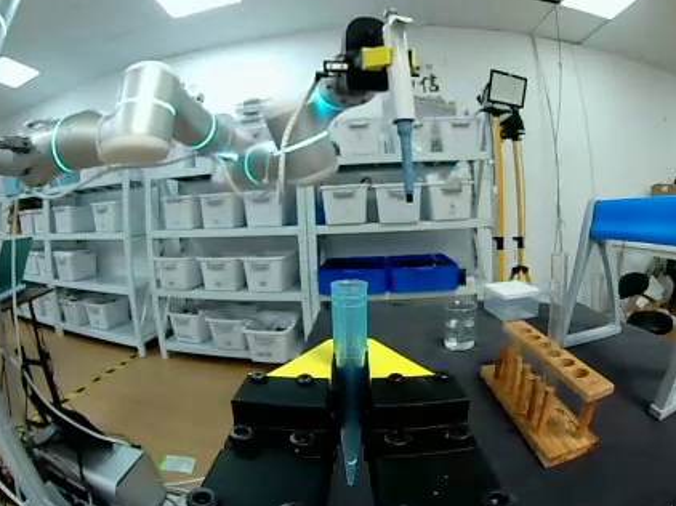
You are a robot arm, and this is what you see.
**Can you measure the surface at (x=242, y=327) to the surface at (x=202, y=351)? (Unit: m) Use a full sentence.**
In the real scene, the surface at (x=242, y=327) and the surface at (x=202, y=351) are separated by 0.42m, point to point.

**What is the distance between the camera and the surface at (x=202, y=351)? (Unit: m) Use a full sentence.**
The surface at (x=202, y=351) lies at roughly 2.22m from the camera.

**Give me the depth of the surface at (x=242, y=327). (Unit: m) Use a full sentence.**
The scene depth at the surface at (x=242, y=327) is 2.13m.

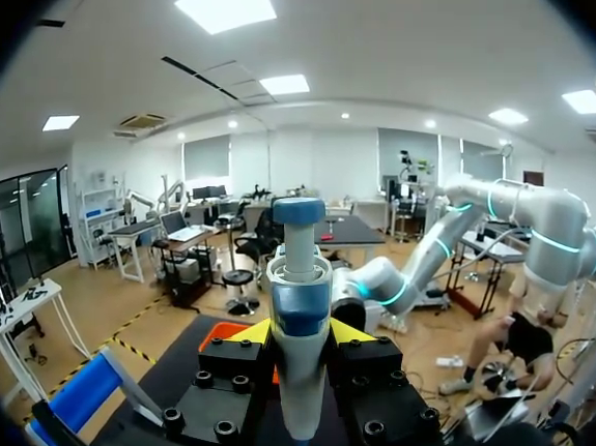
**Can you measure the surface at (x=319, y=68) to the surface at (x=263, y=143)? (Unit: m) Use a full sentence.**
In the real scene, the surface at (x=319, y=68) and the surface at (x=263, y=143) are separated by 3.13m, point to point.

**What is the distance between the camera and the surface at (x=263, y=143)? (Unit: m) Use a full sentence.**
The surface at (x=263, y=143) lies at roughly 5.11m from the camera.

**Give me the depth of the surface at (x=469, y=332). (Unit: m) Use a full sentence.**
The scene depth at the surface at (x=469, y=332) is 1.40m.

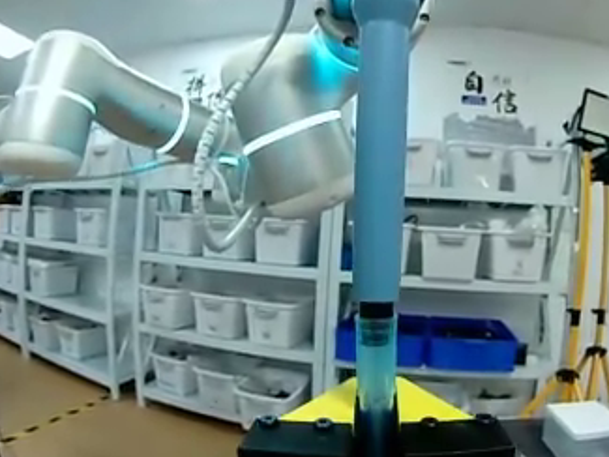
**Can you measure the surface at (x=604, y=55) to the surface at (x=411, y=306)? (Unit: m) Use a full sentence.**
In the real scene, the surface at (x=604, y=55) and the surface at (x=411, y=306) are separated by 2.24m, point to point.

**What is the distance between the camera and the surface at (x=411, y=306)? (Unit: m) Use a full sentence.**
The surface at (x=411, y=306) lies at roughly 2.28m from the camera.

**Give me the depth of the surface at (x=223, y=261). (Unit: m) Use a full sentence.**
The scene depth at the surface at (x=223, y=261) is 2.06m.

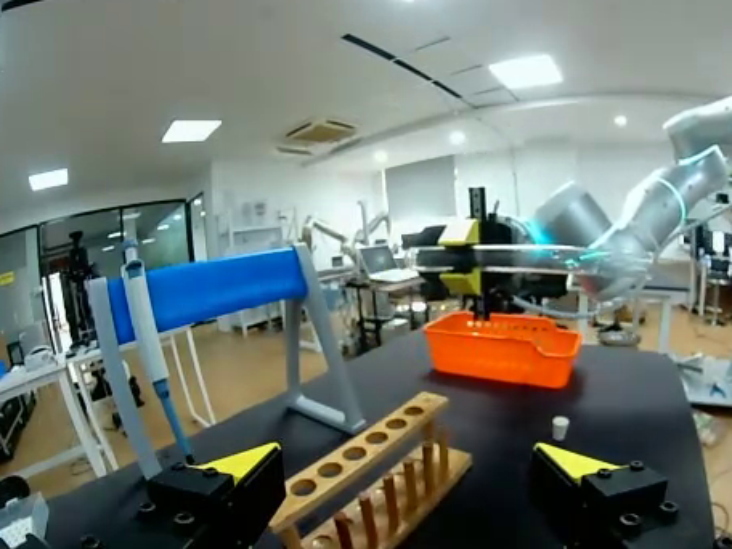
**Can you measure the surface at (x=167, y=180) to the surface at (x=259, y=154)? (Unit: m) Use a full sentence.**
In the real scene, the surface at (x=167, y=180) and the surface at (x=259, y=154) are separated by 1.73m, point to point.

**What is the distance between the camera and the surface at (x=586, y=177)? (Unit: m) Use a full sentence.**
The surface at (x=586, y=177) lies at roughly 4.13m from the camera.

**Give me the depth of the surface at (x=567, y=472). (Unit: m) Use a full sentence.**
The scene depth at the surface at (x=567, y=472) is 0.07m.

